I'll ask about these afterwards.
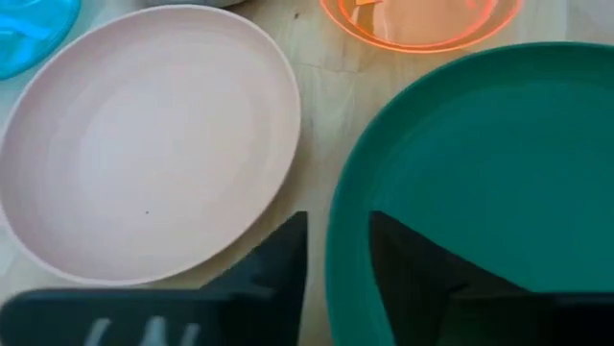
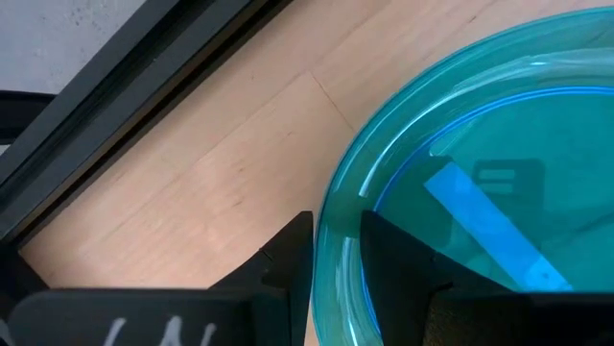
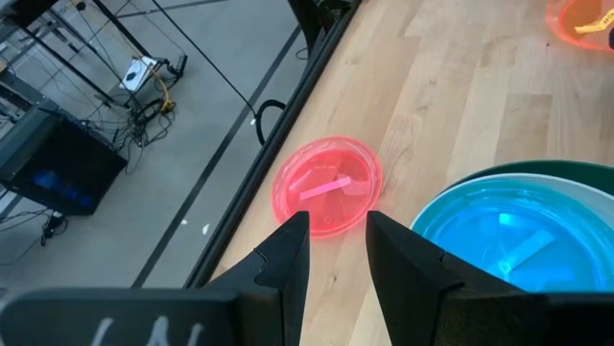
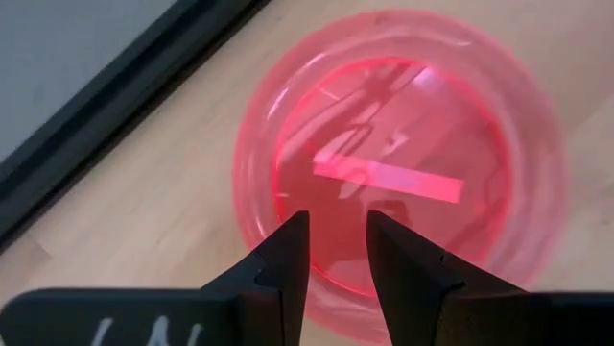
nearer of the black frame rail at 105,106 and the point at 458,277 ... The point at 458,277.
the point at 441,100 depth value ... 16 cm.
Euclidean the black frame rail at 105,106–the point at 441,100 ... 16 cm.
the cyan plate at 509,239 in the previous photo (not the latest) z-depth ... 29 cm.
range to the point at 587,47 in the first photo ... 19 cm.
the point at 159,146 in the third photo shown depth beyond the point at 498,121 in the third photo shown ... 192 cm.
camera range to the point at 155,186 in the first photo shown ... 22 cm.
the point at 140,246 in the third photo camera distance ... 181 cm.
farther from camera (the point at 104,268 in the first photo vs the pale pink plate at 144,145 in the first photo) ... The pale pink plate at 144,145 in the first photo.
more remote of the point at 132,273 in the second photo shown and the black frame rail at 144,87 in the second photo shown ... The point at 132,273 in the second photo shown.
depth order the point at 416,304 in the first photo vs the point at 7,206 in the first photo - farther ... The point at 7,206 in the first photo.
